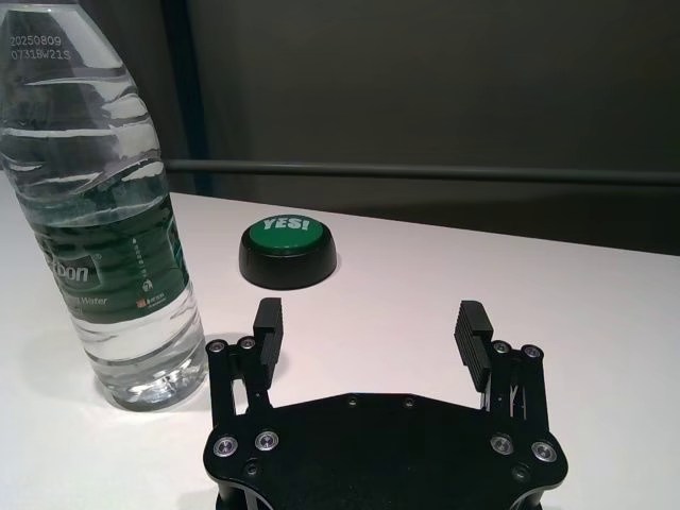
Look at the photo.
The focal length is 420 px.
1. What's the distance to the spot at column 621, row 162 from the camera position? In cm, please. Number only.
85.0
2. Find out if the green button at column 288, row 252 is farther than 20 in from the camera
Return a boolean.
false
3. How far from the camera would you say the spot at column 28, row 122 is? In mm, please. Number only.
159
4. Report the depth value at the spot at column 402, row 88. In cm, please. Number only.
83.2
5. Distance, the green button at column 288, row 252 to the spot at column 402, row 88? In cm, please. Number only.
61.7
